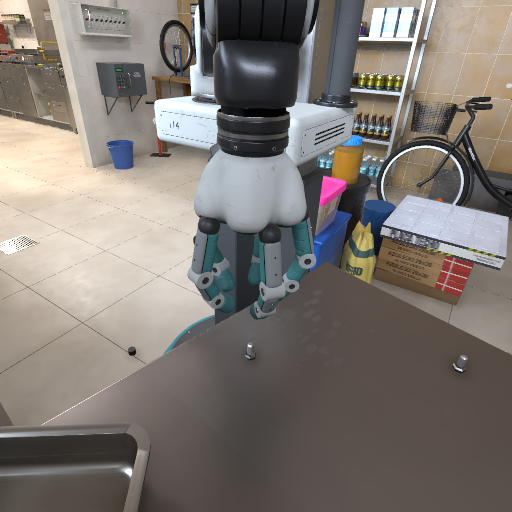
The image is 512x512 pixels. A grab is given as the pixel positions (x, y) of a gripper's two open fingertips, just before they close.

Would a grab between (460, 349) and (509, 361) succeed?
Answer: No

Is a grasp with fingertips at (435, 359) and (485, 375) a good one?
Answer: Yes

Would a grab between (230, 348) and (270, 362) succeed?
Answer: Yes

